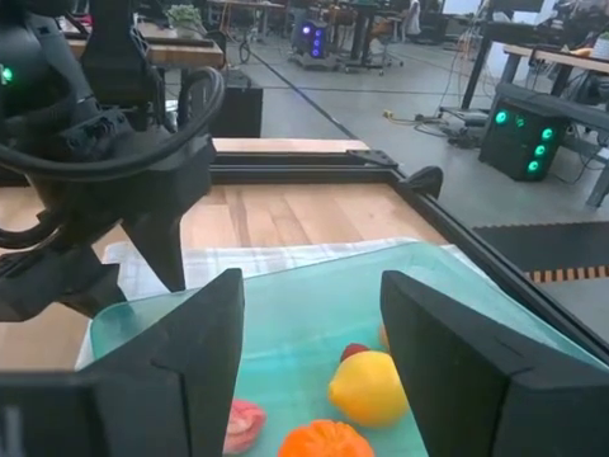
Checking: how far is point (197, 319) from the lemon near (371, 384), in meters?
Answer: 0.197 m
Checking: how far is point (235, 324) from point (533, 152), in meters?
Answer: 3.208 m
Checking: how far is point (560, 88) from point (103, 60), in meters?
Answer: 3.618 m
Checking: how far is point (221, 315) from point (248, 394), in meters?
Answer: 0.211 m
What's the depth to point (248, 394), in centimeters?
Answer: 26.9 cm
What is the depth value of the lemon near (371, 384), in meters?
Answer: 0.246 m
